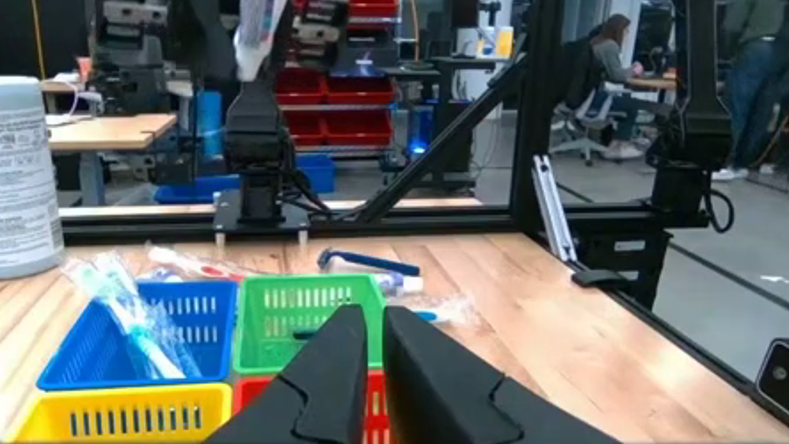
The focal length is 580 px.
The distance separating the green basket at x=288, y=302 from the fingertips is 39.0 cm.
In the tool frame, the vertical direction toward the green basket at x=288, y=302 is down.
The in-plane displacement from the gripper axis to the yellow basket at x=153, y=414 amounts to 10.9 cm to the left and 15.5 cm down.
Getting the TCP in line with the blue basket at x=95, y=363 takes 17.0 cm to the left and 16.3 cm down.
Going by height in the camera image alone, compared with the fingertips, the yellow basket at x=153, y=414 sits lower.
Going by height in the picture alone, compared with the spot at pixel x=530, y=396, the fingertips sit higher.
